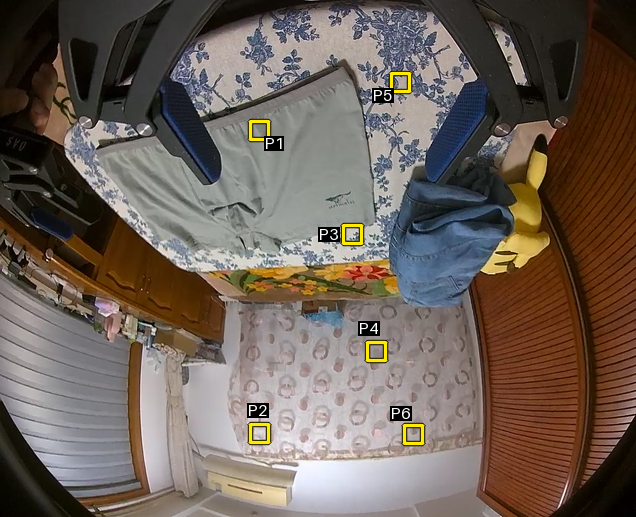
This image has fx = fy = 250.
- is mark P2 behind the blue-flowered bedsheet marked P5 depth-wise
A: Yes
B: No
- A: Yes
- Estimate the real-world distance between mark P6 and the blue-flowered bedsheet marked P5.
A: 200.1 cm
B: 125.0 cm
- A: 200.1 cm
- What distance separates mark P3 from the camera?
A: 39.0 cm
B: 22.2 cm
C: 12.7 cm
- A: 39.0 cm
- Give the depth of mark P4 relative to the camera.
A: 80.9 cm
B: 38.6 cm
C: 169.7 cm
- C: 169.7 cm
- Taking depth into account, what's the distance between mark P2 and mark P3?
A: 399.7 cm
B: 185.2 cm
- B: 185.2 cm
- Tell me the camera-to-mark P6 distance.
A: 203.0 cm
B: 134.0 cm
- B: 134.0 cm
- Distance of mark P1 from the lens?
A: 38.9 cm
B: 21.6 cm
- B: 21.6 cm
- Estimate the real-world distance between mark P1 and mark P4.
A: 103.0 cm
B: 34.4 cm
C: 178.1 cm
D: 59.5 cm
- C: 178.1 cm
